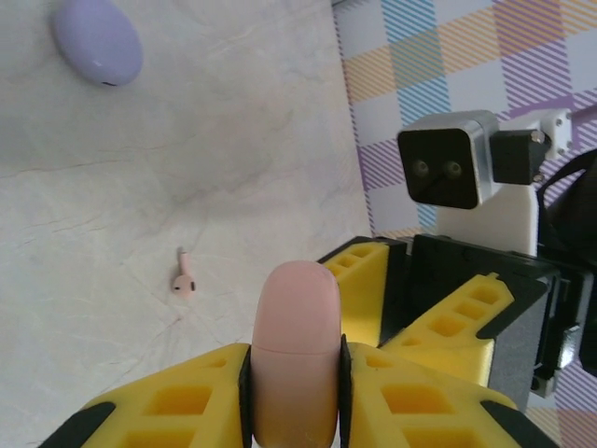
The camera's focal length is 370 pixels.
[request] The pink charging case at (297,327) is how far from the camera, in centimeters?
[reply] About 7.7 cm.
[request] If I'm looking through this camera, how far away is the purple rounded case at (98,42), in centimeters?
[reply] Close to 20.6 cm.
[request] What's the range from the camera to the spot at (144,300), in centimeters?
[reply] Around 22.6 cm.
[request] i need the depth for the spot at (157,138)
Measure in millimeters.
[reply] The depth is 254 mm.
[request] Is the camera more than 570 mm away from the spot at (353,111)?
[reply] Yes.
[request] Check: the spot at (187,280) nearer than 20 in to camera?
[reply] Yes.
